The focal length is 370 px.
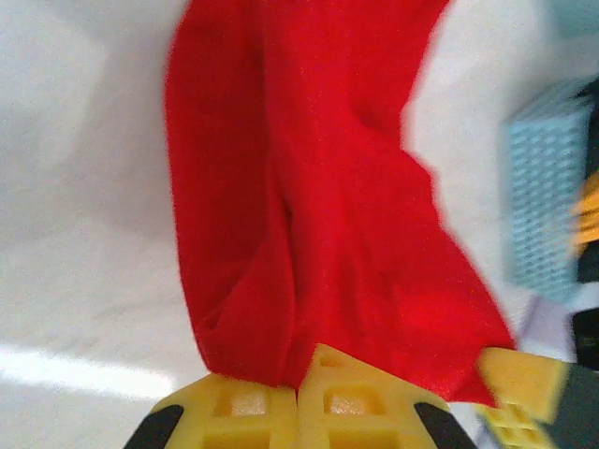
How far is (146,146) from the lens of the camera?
8.45 inches

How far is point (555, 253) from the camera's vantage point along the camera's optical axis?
49.6 cm

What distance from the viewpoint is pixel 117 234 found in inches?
8.43

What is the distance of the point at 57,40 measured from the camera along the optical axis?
0.179 metres

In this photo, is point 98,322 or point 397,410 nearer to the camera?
point 397,410

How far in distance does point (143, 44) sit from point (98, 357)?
7.31 inches

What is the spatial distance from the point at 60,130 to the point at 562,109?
0.510 m

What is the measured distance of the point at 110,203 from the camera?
0.209 m

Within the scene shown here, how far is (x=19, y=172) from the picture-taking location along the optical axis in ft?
0.593

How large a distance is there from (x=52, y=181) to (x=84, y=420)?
0.482ft

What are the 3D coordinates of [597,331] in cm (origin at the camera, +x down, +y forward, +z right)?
(7.1, 24.4, 20.3)

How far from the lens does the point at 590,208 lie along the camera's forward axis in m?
0.458

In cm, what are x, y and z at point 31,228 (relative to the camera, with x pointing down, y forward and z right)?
(0.2, 18.8, -13.6)

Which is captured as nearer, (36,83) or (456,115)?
(36,83)

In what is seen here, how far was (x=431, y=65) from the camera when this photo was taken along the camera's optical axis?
360mm

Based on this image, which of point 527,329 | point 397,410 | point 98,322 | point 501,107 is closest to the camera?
point 397,410

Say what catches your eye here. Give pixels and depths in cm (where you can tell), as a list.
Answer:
- basket (544, 201): 47.5 cm
- red t-shirt (309, 196)

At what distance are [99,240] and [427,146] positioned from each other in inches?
12.51
